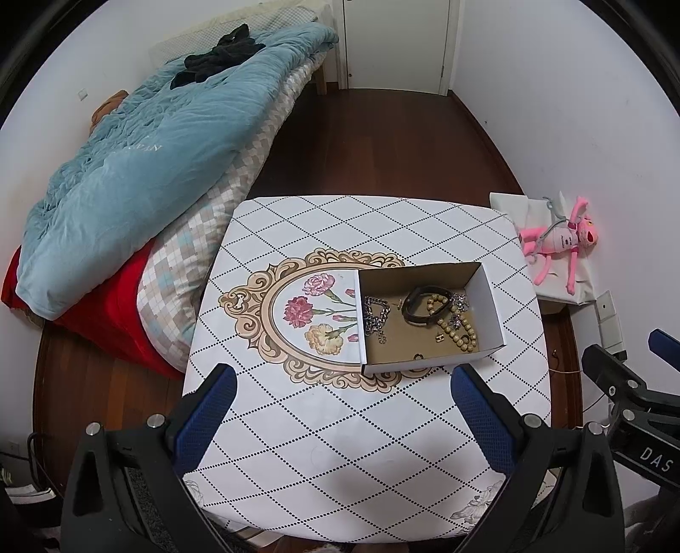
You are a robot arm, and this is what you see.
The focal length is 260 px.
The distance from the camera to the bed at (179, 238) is 16.2 inches.
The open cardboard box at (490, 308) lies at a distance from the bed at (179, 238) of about 20.5 inches.
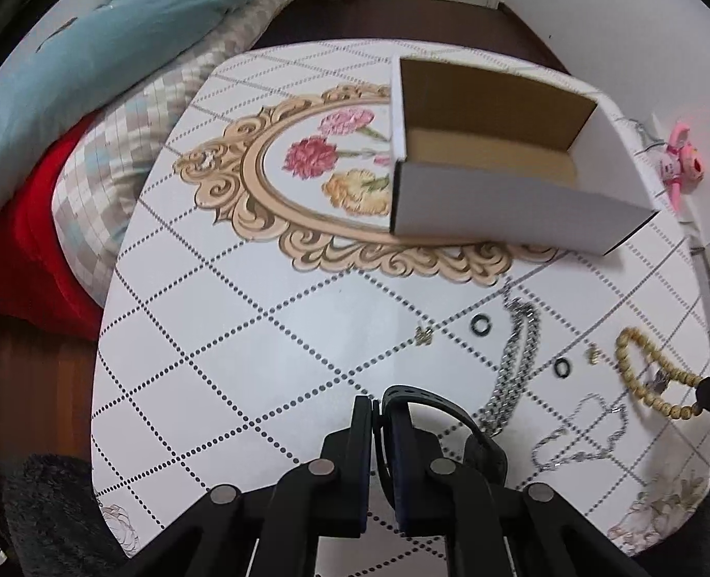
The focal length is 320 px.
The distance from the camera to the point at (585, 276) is 7.4 inches.
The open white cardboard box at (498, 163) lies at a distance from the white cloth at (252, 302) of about 8.4 inches.
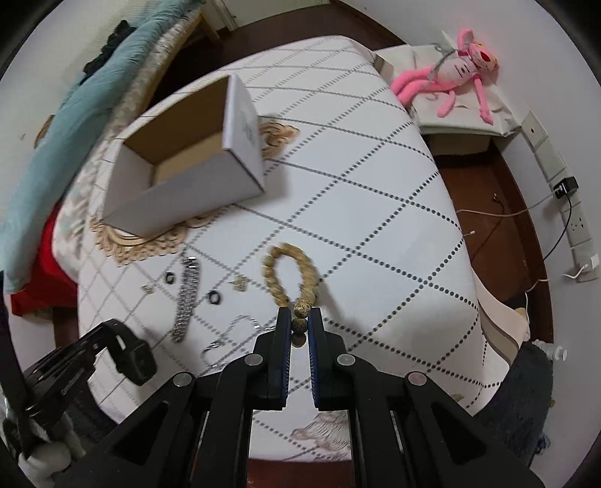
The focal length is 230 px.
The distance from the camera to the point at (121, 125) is 16.6 inches.
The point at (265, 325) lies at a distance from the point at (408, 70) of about 29.2 inches.
